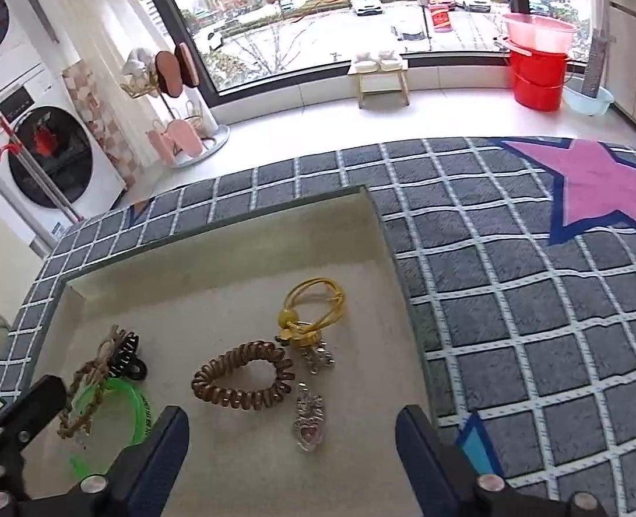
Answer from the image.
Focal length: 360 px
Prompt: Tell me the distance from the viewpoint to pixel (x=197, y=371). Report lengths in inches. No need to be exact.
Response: Approximately 8 inches.

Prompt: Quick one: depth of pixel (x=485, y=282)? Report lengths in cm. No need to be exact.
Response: Approximately 21 centimeters.

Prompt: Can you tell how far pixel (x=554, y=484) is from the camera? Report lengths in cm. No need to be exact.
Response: Approximately 12 centimeters.

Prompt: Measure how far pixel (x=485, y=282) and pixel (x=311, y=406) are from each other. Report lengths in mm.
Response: Approximately 134 millimeters.

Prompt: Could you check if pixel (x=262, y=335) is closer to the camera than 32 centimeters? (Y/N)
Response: Y.

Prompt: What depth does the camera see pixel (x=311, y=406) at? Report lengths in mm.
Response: Approximately 180 millimeters.

